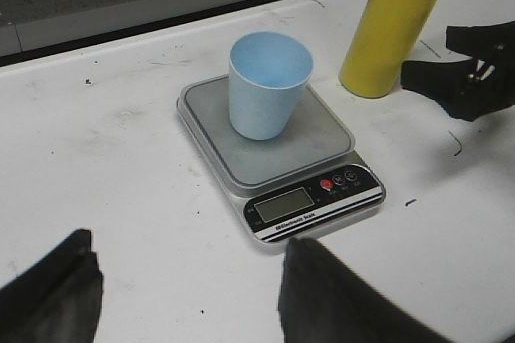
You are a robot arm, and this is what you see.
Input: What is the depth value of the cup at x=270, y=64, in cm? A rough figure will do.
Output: It's roughly 47 centimeters from the lens.
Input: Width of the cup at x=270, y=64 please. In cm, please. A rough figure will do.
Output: Just about 6 centimeters.
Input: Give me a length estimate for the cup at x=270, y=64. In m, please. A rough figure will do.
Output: Around 0.10 meters, longest side.
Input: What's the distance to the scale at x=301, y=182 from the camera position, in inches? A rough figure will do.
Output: 19 inches.
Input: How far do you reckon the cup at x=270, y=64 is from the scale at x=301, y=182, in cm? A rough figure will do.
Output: approx 12 centimeters
